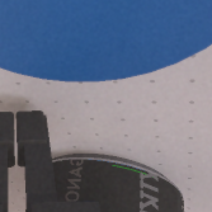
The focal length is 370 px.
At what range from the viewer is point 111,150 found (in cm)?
16.9

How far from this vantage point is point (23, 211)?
0.258 meters

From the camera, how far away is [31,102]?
14.3 centimetres

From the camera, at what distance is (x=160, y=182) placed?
0.172 metres
